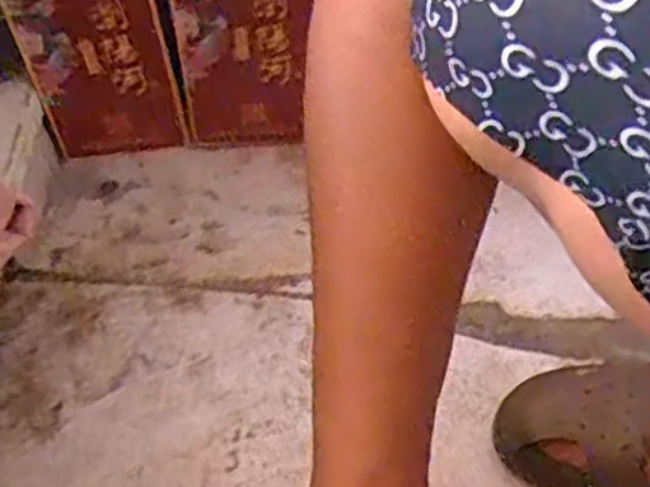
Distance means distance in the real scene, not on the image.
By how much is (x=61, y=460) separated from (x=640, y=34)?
55.8 cm

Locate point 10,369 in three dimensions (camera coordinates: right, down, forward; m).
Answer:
(-0.265, 0.107, 0.704)

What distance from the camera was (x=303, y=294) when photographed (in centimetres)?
73.9

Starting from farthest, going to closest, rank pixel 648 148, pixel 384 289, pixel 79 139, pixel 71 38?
1. pixel 79 139
2. pixel 71 38
3. pixel 384 289
4. pixel 648 148

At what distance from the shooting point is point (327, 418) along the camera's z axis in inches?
12.54

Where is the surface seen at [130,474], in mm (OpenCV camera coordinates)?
(-146, 174, 622)

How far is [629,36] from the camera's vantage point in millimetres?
208

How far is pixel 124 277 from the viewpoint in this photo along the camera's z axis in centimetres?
78.1

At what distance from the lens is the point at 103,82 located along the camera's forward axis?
82.6 centimetres

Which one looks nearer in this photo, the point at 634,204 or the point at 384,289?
the point at 634,204

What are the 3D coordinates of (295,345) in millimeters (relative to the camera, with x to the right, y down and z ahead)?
(-24, 86, 696)

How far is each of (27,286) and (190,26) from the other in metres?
0.28

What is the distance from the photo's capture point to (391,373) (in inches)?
12.62

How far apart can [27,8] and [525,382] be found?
54.8 centimetres

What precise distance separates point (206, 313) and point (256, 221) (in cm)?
11.4

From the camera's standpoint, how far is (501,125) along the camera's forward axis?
24.6cm

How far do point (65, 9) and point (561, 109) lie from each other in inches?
25.22

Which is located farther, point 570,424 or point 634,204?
point 570,424

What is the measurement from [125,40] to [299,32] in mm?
166

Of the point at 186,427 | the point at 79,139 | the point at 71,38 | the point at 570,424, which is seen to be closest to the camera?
the point at 570,424

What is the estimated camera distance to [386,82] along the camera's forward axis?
1.021 ft

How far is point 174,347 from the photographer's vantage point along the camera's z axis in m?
0.71
